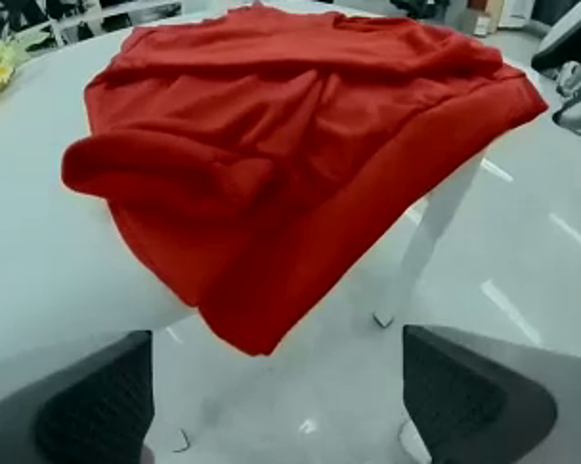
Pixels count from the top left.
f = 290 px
> How far does the spot at pixel (188, 2) lie from the point of view of this shot? Answer in a sentence.
From where the picture was taken, the spot at pixel (188, 2) is about 187.4 centimetres away.
> For this image, determine the depth of the spot at pixel (438, 0). Answer in a sentence.
Seen from the camera, the spot at pixel (438, 0) lies at a depth of 266.6 centimetres.
> Estimate the true distance between the spot at pixel (438, 0) and the spot at pixel (27, 104). Answer in a sentence.
As the crow flies, the spot at pixel (438, 0) to the spot at pixel (27, 104) is 422.1 centimetres.
> What's the camera depth reading for the spot at pixel (27, 104)? Answer in a sentence.
Relative to the camera, the spot at pixel (27, 104) sits at a depth of 25.4 centimetres.
